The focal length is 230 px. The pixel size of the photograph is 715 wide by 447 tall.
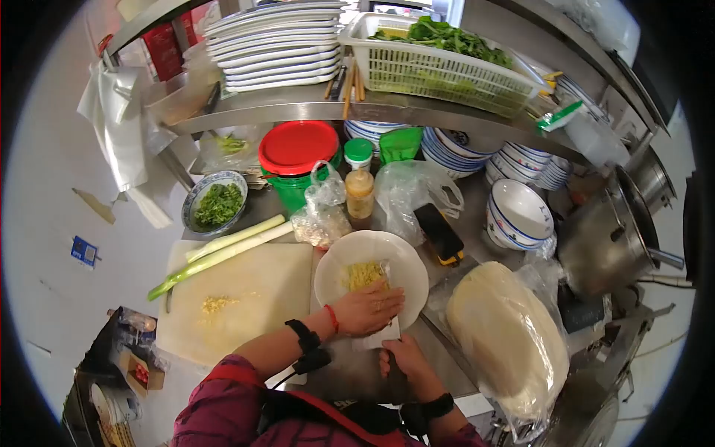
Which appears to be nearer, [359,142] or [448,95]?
[448,95]

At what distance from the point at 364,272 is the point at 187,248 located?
1.562 feet

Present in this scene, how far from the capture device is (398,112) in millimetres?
356

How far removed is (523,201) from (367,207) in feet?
1.452

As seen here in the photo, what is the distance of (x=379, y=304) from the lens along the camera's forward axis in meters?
0.389

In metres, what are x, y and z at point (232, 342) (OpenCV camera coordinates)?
(-0.275, 0.256, 0.428)

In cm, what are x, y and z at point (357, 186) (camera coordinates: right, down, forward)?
(1.1, -8.6, 44.1)

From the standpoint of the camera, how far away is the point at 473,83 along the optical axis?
29.3 cm

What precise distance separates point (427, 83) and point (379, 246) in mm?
352

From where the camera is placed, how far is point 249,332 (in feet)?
1.475

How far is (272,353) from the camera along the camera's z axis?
310 millimetres

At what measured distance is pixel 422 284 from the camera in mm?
458

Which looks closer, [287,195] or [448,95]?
[448,95]

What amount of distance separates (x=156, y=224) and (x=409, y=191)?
66.3 centimetres

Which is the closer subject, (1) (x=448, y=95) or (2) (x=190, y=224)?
(1) (x=448, y=95)

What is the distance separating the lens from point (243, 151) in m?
0.550

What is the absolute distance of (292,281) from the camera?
0.499 meters

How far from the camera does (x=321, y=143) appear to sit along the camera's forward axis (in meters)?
0.478

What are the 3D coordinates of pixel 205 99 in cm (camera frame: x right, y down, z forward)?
(-30.5, -27.3, 34.5)

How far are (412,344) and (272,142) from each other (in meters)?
0.515

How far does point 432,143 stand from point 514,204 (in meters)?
0.280
